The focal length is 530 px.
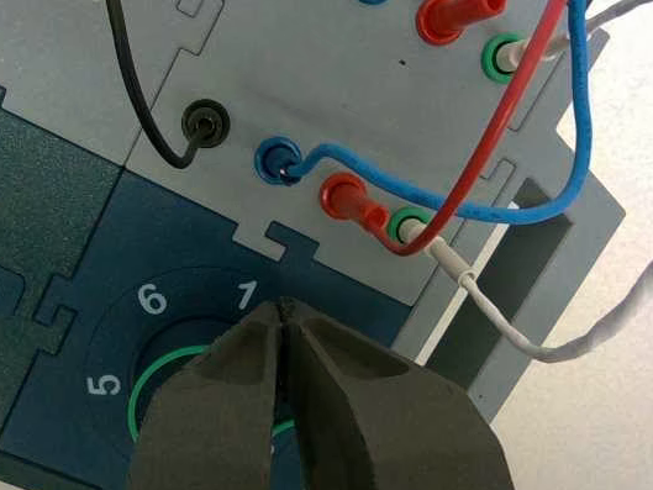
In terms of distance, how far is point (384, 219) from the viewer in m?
0.13

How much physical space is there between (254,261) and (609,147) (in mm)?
116

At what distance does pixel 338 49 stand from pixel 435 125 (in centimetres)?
3.6

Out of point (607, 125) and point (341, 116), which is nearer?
point (341, 116)

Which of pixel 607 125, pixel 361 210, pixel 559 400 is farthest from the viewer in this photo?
pixel 559 400

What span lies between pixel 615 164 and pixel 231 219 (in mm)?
122

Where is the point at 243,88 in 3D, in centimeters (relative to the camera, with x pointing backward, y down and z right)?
(-14.4, -4.4, -2.3)

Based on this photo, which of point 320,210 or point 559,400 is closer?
point 320,210

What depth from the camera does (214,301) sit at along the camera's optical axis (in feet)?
0.52

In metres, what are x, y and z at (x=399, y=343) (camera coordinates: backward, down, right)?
(-0.176, 0.032, 0.023)

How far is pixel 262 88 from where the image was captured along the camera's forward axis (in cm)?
14.5

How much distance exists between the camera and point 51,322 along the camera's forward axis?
148 mm

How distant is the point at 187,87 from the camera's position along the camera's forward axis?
0.461 feet

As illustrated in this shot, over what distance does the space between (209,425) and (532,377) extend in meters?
0.15

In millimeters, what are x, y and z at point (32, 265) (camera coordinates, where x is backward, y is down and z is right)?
(-143, 6, -86)

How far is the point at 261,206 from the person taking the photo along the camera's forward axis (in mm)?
154

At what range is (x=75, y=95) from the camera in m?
0.13

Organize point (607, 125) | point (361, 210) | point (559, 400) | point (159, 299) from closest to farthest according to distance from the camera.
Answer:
point (361, 210)
point (159, 299)
point (607, 125)
point (559, 400)

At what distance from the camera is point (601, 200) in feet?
0.59

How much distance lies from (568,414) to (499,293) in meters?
0.06

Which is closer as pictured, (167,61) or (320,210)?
(167,61)

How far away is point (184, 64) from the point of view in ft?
0.46

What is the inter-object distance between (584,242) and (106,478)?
17.2 centimetres
